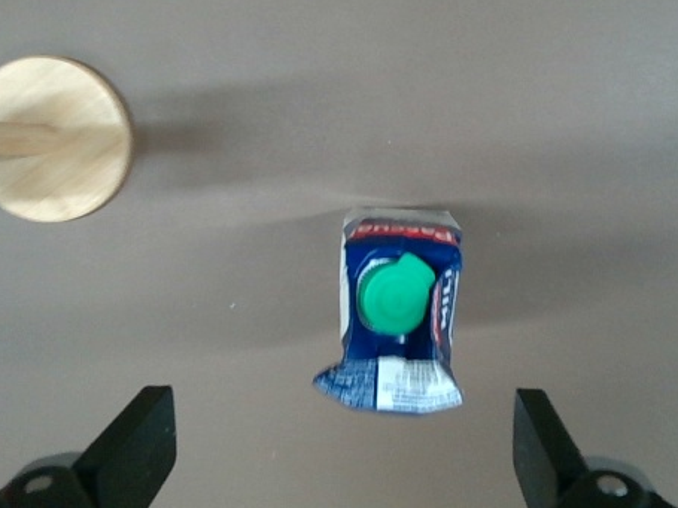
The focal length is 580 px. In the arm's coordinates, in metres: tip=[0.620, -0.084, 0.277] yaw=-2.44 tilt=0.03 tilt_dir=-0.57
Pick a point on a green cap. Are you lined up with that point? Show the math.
Green cap: pixel (394, 288)
Spot straight below the gripper: (359, 331)
Gap right in the picture ≈ 0.016 m
Gap up in the picture ≈ 0.021 m
Picture right, in the arm's axes = (cos(yaw), sin(yaw)) = (cos(-2.44), sin(-2.44)) = (-0.764, -0.645)
Picture up, in the arm's axes = (-sin(yaw), cos(yaw)) = (0.645, -0.764)
Move = gap right × picture right + gap up × picture up = 0.016 × (-0.764, -0.645) + 0.021 × (0.645, -0.764) = (0.001, -0.026) m
New position = tip + move = (0.620, -0.084) + (0.001, -0.026) = (0.621, -0.110) m
Distance to move = √(0.001² + (-0.026)²) = 0.026 m
Lined up (within 0.02 m)? 0.026 ≥ 0.02, so no
